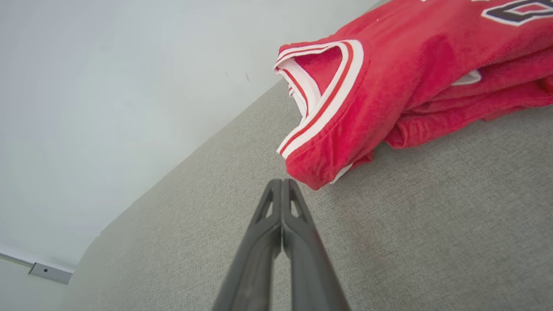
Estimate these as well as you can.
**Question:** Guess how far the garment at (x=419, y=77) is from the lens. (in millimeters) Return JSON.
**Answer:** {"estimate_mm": 131}

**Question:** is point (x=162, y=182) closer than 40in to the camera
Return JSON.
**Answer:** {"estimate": true}

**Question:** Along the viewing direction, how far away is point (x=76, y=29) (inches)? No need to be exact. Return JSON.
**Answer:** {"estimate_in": 19}

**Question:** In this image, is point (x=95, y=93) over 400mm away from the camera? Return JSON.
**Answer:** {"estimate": true}

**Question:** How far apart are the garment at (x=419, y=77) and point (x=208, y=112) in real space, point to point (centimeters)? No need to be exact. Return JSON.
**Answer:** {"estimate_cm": 56}

